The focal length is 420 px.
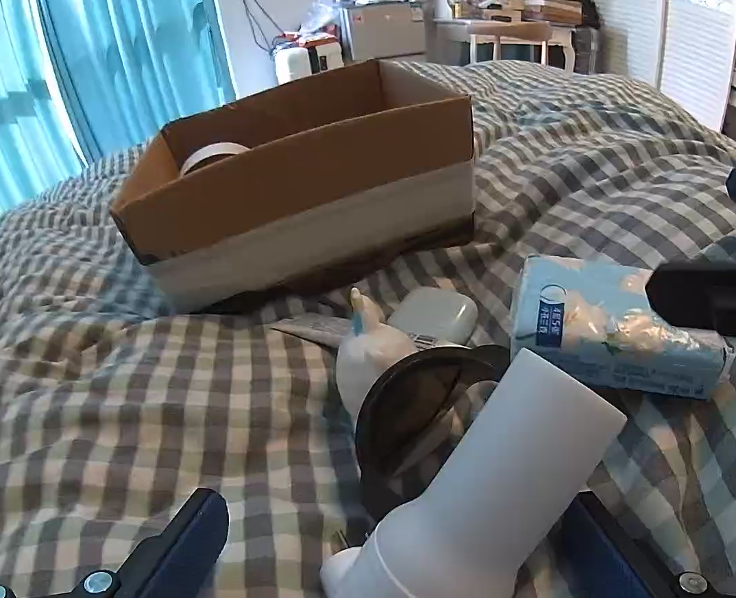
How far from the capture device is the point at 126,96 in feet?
6.124

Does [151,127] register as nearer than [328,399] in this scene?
No

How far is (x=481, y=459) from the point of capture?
0.085 m

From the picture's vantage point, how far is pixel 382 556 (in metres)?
0.088

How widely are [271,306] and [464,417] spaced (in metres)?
0.147

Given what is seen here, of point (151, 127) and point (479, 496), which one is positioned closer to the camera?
point (479, 496)

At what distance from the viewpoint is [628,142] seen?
25.6 centimetres

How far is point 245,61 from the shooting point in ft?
6.535

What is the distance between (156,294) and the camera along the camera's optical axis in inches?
11.88

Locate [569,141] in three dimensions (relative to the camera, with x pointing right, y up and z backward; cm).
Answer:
(19.6, 16.8, -37.1)

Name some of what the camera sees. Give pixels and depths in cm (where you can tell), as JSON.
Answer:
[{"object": "wardrobe", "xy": [697, 10]}, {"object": "black round lid", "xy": [410, 407], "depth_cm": 15.4}, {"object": "white figurine", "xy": [369, 359], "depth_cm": 16.0}, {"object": "white bottle", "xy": [464, 524], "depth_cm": 8.1}, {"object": "tissue pack", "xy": [608, 332], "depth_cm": 11.5}]

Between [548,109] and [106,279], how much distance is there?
1.713 feet

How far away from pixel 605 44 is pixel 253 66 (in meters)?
2.178

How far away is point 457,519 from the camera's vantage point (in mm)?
83

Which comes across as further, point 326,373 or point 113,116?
point 113,116

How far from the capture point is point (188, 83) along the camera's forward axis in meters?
2.007

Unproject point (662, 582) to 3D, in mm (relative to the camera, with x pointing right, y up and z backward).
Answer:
(59, -53, -54)

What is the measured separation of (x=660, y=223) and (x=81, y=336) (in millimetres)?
316
